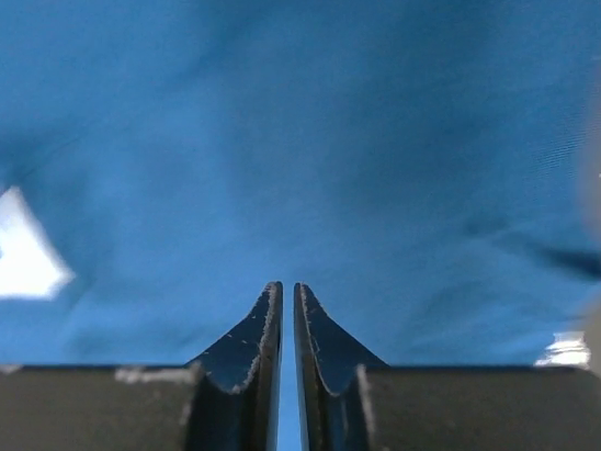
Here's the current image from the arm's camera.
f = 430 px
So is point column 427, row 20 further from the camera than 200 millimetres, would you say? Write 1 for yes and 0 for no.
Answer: 0
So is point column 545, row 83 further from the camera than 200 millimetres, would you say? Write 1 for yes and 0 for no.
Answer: 0
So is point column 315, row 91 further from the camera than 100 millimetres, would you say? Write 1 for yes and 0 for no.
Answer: 1
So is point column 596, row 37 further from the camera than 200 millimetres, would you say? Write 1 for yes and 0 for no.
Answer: 0
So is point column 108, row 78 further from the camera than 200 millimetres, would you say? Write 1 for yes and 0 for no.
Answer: 0
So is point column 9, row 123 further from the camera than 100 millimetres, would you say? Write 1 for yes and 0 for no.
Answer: 1
